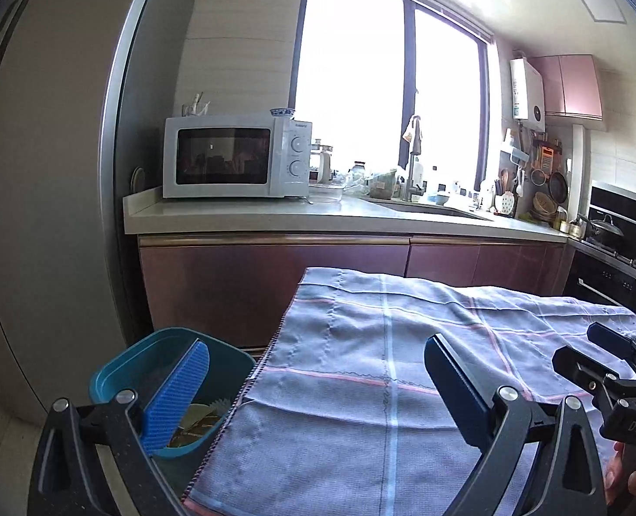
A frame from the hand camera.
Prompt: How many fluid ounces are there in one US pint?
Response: 16 US fluid ounces.

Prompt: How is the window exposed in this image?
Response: Overexposed, almost entirely white.

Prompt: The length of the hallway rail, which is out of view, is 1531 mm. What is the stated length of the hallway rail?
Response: The hallway rail is stated to be 1531 mm long.

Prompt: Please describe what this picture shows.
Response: The picture shows a kitchen with a white microwave on a long counter beneath a bright window, a cloth-covered surface in the foreground, a bin on the floor, and black gripper parts along the lower edge.

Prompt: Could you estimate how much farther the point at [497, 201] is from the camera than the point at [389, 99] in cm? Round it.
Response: about 23 centimeters

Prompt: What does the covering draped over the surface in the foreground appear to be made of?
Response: It appears to be made of woven fabric.

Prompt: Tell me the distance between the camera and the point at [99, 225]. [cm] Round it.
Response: about 40 centimeters

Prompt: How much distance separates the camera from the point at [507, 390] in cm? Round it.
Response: about 6 centimeters

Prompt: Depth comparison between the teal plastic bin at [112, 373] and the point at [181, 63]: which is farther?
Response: the point at [181, 63]

